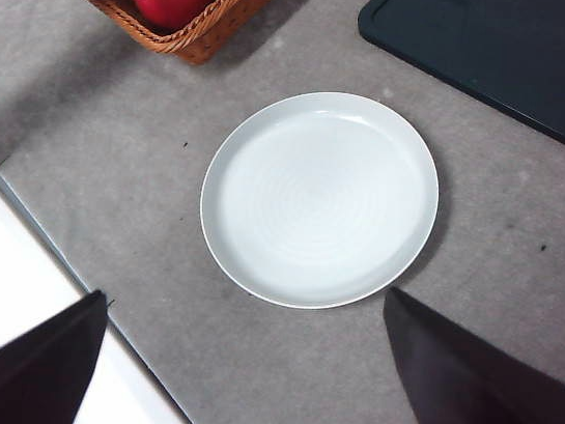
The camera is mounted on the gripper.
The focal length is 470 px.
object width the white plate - 18.6 cm
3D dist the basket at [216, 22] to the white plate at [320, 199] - 18.9 cm
